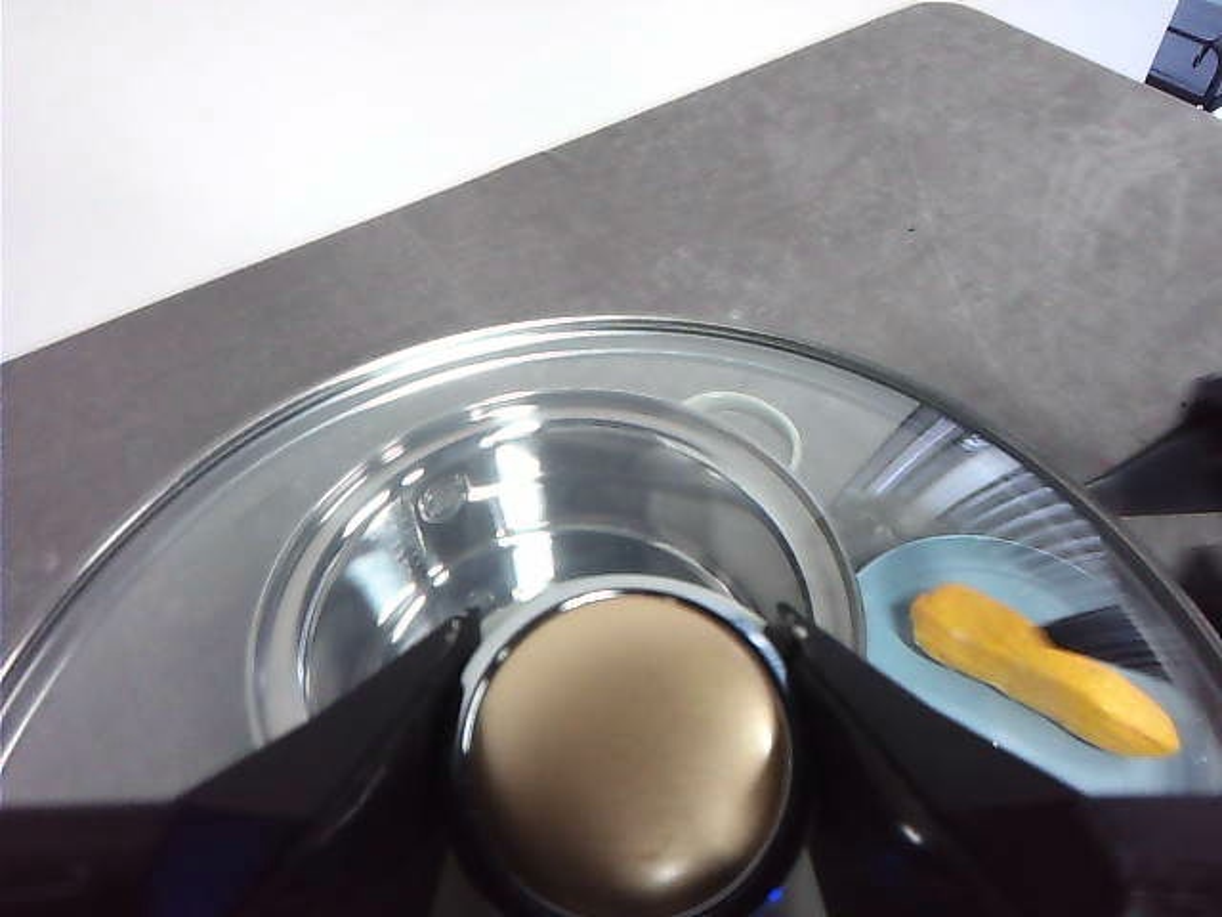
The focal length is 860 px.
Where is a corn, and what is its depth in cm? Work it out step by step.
Pixel: (1039, 667)
Endpoints: (1028, 706), (1059, 647)
Size in the image = √((1059 - 1028)² + (706 - 647)²) = 67 px
True size ≈ 3.4 cm
Distance from the camera = focal length × true size / size in the image = 860 × 3.4 / 67 = 43.6 cm
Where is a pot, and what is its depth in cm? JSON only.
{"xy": [554, 514], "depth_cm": 19.2}
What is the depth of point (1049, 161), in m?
0.77
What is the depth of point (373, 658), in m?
0.18
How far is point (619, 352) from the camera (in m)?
0.20
